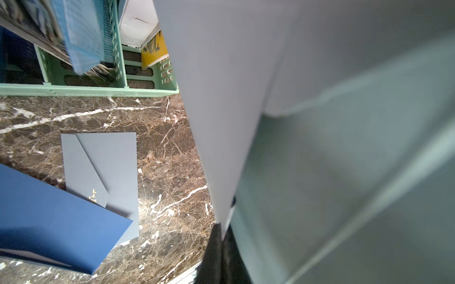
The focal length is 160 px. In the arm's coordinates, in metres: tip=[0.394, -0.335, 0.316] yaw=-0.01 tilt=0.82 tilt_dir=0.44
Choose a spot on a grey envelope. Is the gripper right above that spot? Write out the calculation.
Grey envelope: pixel (111, 160)
Spot straight below the gripper: (115, 152)
Offset right in the picture ≈ -0.009 m
Offset up in the picture ≈ -0.013 m
Picture right, in the arm's axes = (cos(yaw), sin(yaw)) = (cos(-0.01), sin(-0.01)) = (1.000, -0.010)
Picture up, in the arm's axes = (-sin(yaw), cos(yaw)) = (0.010, 1.000)
Move = offset right · picture right + offset up · picture up = -0.009 · (1.000, -0.010) + (-0.013) · (0.010, 1.000) = (-0.009, -0.013) m
New position = tip + move = (0.394, -0.335) + (-0.009, -0.013) = (0.385, -0.348) m
Distance to move = √((-0.009)² + (-0.013)²) = 0.016 m
Lined up (within 0.02 m)? 0.016 < 0.02, so yes
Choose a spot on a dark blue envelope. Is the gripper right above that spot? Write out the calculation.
Dark blue envelope: pixel (49, 216)
Spot straight below the gripper: (115, 152)
Offset right in the picture ≈ -0.099 m
Offset up in the picture ≈ -0.085 m
Picture right, in the arm's axes = (cos(yaw), sin(yaw)) = (cos(-0.01), sin(-0.01)) = (1.000, -0.010)
Picture up, in the arm's axes = (-sin(yaw), cos(yaw)) = (0.010, 1.000)
Move = offset right · picture right + offset up · picture up = -0.099 · (1.000, -0.010) + (-0.085) · (0.010, 1.000) = (-0.100, -0.084) m
New position = tip + move = (0.394, -0.335) + (-0.100, -0.084) = (0.294, -0.419) m
Distance to move = √((-0.100)² + (-0.084)²) = 0.131 m
Lined up (within 0.02 m)? 0.131 ≥ 0.02, so no
